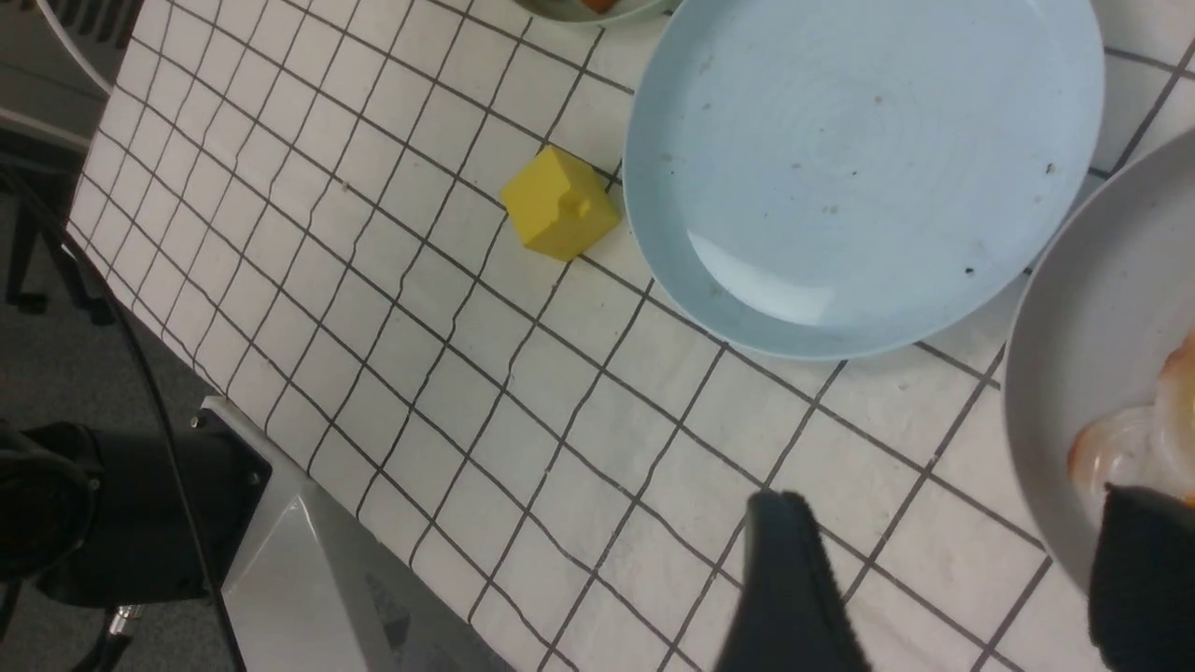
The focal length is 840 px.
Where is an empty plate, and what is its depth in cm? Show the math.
Position in the image: (868, 159)
Endpoints: (624, 180), (1082, 180)
Size in the image = 1082 − 624 = 458 px
True size ≈ 17.9 cm
Depth = focal length × true size / size in the image = 840 × 17.9 / 458 = 32.8 cm
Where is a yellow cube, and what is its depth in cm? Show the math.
Position in the image: (559, 203)
Endpoints: (525, 166), (590, 245)
Size in the image = √((590 − 525)² + (245 − 166)²) = 102 px
True size ≈ 4.7 cm
Depth = focal length × true size / size in the image = 840 × 4.7 / 102 = 38.7 cm
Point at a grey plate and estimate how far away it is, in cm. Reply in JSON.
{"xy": [1074, 328], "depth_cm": 28.7}
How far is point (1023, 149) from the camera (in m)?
0.307
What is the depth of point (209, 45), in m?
0.619
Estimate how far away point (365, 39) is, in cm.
52.3
